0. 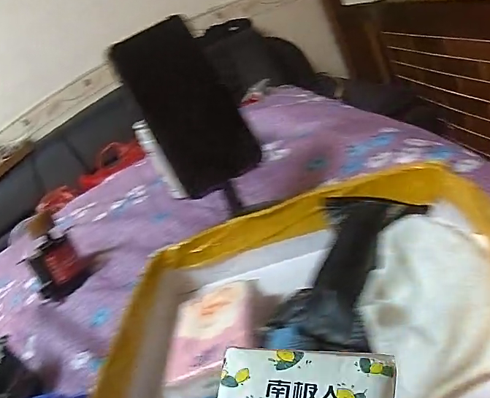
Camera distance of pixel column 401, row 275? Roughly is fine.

22 centimeters

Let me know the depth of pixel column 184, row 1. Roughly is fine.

176 centimeters

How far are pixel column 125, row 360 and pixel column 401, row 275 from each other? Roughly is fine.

17 centimeters

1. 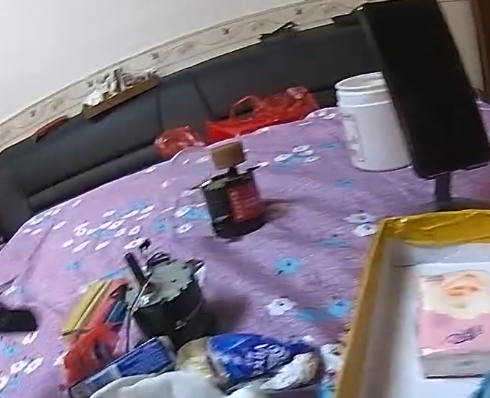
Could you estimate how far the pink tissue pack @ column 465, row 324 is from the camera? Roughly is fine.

23 centimeters

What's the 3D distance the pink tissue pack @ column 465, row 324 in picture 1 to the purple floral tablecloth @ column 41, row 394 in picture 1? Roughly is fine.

34 centimeters

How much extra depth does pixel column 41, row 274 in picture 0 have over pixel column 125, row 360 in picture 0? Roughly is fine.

19 centimeters

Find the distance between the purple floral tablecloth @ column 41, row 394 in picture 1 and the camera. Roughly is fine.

34 centimeters

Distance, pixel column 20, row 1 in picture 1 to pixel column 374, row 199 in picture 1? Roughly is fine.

188 centimeters

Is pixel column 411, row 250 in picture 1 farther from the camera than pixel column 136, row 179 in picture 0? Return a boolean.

false

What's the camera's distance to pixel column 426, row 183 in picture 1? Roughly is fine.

45 centimeters

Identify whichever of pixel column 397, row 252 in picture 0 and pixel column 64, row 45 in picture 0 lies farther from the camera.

pixel column 64, row 45 in picture 0

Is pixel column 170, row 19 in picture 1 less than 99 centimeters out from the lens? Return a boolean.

false

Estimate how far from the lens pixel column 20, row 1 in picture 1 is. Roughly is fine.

166 centimeters

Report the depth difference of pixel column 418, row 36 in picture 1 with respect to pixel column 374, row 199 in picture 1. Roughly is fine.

-10 centimeters

